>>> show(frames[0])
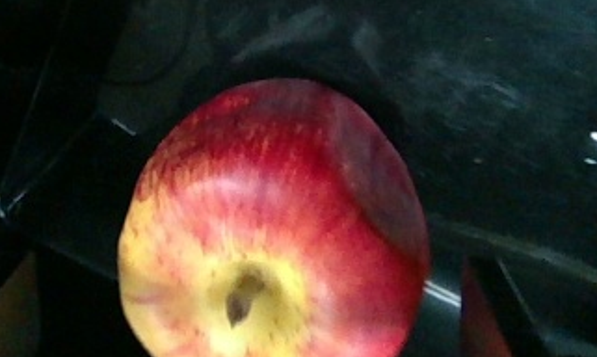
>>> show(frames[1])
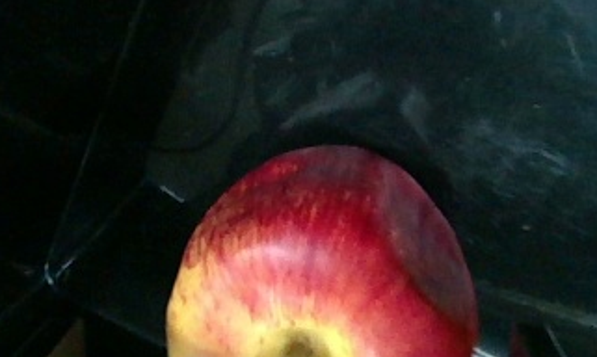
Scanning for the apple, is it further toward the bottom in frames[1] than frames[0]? Yes.
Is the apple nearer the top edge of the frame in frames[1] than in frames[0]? No.
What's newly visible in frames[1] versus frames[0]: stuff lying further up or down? Up.
